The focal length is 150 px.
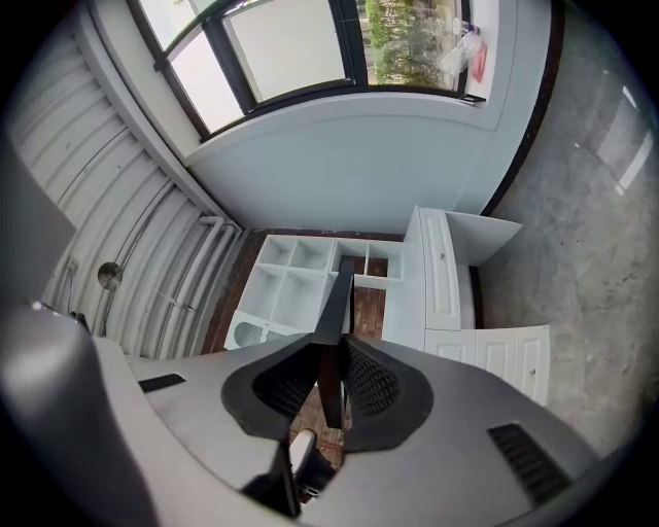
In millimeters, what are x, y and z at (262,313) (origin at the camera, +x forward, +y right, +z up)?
(1292, -619, -491)

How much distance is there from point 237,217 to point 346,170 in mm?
1582

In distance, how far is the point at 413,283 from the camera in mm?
738

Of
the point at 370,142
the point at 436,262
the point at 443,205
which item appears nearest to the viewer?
the point at 436,262

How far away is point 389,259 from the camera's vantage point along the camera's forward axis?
50.77 inches

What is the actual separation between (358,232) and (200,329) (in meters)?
2.031

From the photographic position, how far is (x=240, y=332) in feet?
3.330

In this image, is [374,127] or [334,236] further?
[334,236]

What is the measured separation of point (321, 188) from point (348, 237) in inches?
23.74

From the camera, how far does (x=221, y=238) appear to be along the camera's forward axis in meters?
1.561

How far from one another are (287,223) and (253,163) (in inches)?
31.00

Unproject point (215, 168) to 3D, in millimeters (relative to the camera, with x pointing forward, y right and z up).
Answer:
(1141, -1080, 853)

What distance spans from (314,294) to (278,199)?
96.3cm

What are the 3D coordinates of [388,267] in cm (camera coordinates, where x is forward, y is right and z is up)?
(126.9, 49.0, -6.9)

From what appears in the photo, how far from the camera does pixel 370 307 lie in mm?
1232

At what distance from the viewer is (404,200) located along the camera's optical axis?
1108 millimetres

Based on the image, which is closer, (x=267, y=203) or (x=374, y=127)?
(x=374, y=127)

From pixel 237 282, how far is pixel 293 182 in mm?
1267

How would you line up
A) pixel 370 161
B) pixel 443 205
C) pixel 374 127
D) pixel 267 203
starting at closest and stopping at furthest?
pixel 374 127, pixel 370 161, pixel 443 205, pixel 267 203

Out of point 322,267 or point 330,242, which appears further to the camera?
point 322,267

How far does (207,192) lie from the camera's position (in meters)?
1.473

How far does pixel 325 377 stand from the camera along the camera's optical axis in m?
0.093

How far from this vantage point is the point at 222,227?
1625 millimetres
